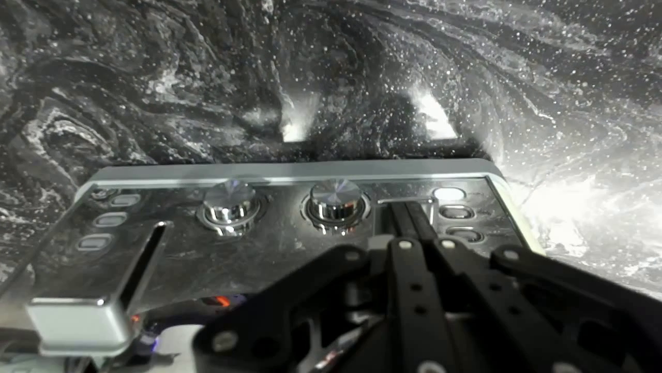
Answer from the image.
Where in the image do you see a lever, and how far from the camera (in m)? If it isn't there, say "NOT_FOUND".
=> (79, 323), 0.129m
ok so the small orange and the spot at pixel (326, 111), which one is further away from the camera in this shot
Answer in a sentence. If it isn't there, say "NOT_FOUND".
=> NOT_FOUND
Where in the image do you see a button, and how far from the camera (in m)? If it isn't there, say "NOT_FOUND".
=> (448, 195), 0.207m
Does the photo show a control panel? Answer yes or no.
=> Yes.
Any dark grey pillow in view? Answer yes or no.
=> No.
